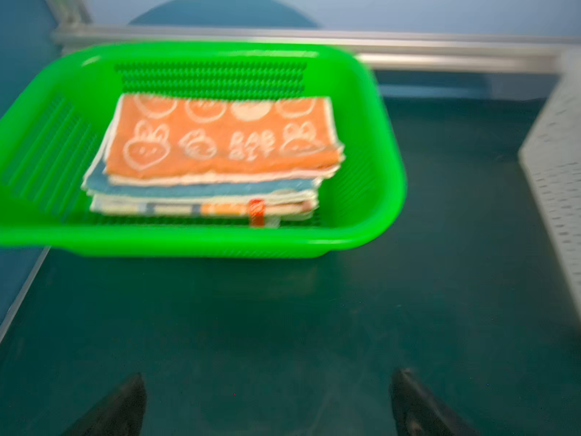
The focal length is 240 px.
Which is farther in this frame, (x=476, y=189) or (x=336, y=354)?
(x=476, y=189)

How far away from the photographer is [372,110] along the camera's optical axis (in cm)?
25.2

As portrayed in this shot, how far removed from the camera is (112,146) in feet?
0.840

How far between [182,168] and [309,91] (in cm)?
19.3

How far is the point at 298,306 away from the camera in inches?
9.58

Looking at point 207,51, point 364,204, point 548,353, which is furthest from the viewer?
point 207,51

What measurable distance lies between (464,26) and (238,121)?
1.137 feet

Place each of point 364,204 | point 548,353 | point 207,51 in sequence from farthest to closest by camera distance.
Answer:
point 207,51 → point 548,353 → point 364,204

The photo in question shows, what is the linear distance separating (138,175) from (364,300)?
0.870 ft

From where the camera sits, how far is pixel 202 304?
237 mm

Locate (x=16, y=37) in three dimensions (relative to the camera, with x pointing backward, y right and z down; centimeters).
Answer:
(-27.9, -34.1, -21.0)

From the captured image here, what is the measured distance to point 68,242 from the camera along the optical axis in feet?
0.529

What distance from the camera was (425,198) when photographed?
0.320 metres

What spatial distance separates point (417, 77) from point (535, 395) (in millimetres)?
393

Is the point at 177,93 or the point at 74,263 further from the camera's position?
the point at 177,93

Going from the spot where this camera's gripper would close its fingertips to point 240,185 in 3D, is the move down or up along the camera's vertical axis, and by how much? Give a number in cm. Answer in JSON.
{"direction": "up", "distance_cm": 8.6}

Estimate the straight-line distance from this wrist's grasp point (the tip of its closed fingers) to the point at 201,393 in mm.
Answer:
156

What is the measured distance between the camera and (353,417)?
0.665ft

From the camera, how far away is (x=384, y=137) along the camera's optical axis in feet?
0.754

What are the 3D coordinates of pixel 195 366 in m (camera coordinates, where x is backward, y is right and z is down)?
(-0.210, -0.086, 0.127)

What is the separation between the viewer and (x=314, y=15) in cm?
36.8

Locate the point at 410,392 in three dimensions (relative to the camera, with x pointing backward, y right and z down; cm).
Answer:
(-8.0, 3.8, 5.2)

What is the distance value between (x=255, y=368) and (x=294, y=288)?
0.259ft

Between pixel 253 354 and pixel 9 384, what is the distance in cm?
22.1

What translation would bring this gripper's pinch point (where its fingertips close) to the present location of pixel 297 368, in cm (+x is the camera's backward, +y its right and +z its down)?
(-12.5, 1.6, 7.3)

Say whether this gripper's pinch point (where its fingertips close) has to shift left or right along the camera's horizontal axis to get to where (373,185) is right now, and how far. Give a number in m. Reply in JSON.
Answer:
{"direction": "right", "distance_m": 0.079}

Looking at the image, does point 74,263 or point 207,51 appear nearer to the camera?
point 74,263
